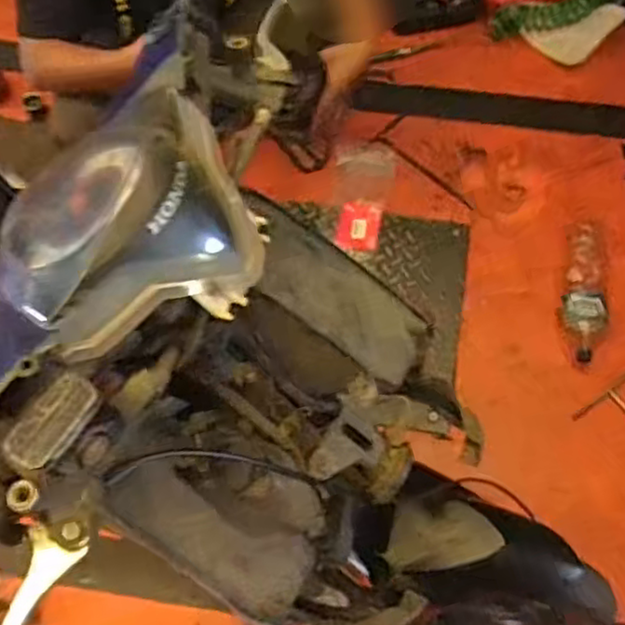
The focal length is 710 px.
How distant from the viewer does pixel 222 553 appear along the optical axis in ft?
1.96

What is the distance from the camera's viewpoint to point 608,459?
4.676 feet

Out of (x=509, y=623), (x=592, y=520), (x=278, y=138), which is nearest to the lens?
(x=509, y=623)

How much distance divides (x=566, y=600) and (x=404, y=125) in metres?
1.25

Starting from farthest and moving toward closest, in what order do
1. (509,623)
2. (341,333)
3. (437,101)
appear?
1. (437,101)
2. (509,623)
3. (341,333)

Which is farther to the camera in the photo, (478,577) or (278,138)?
(278,138)

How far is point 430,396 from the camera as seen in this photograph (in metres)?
0.84

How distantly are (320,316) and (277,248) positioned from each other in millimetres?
78

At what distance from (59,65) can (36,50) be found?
0.04m

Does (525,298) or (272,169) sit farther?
(272,169)

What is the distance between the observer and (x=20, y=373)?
376 mm

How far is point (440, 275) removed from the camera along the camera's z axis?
1.66 metres

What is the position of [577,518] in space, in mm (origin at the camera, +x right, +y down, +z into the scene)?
(563, 438, 1475)

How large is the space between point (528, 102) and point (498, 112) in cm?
12.6

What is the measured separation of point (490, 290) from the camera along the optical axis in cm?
162.6

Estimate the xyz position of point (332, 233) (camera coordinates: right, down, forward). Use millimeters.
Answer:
(47, -189, 1707)

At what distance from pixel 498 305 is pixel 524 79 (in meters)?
0.79

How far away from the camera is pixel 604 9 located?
2.03m

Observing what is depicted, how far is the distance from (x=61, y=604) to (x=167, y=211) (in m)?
1.20

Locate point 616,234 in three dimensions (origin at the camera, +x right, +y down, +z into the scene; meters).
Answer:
(0.723, -0.185, 1.687)

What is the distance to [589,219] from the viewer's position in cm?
169.6

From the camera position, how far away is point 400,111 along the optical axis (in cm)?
195.3

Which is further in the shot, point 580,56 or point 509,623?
point 580,56
